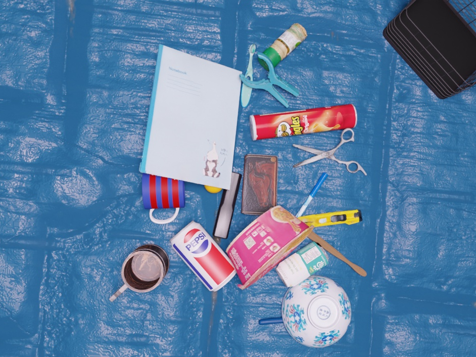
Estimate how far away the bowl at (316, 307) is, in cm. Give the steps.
Opposite edges: (316, 275), (316, 347)
Actual span: about 14.2 cm
Span in the image = 347 - 275 = 72 px
Focal length: about 460 px
Depth = focal length * actual span / span in the image = 460 * 14.2 / 72 = 90.7 cm
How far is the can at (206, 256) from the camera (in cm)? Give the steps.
Opposite edges: (180, 230), (226, 283)
Actual span: about 13.8 cm
Span in the image = sqrt((226 - 180)^2 + (283 - 230)^2) = 70 px
Depth = focal length * actual span / span in the image = 460 * 13.8 / 70 = 90.7 cm
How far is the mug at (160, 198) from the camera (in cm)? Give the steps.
Opposite edges: (163, 177), (163, 224)
Actual span: about 9.2 cm
Span in the image = 224 - 177 = 47 px
Depth = focal length * actual span / span in the image = 460 * 9.2 / 47 = 90.0 cm
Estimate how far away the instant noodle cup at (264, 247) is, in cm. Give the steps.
Opposite edges: (238, 287), (311, 226)
Actual span: about 18.1 cm
Span in the image = sqrt((311 - 238)^2 + (287 - 226)^2) = 95 px
Depth = focal length * actual span / span in the image = 460 * 18.1 / 95 = 87.6 cm
